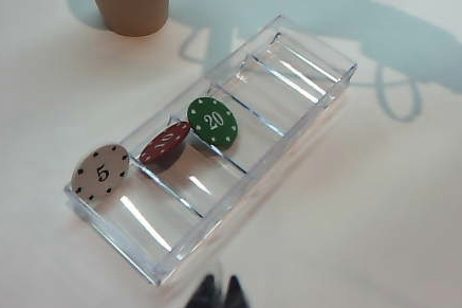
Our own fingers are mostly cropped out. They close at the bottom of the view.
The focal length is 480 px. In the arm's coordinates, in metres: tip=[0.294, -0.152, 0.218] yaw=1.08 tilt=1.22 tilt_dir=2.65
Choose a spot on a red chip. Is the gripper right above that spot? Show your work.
Red chip: at (164, 145)
Spot straight below the gripper: below the image
Gap right in the image ≈ -0.050 m
Gap up in the image ≈ 0.141 m
Image right, in the arm's axes = (cos(yaw), sin(yaw)) = (cos(1.08), sin(1.08)) = (0.471, 0.882)
Image up, in the arm's axes = (-sin(yaw), cos(yaw)) = (-0.882, 0.471)
Move = gap right · image right + gap up · image up = -0.050 · (0.471, 0.882) + 0.141 · (-0.882, 0.471) = (-0.148, 0.022) m
Goal = tip + move = (0.294, -0.152) + (-0.148, 0.022) = (0.146, -0.130) m
Distance to move = √((-0.148)² + 0.022²) = 0.150 m
Lined up (within 0.02 m)? 0.150 ≥ 0.02, so no
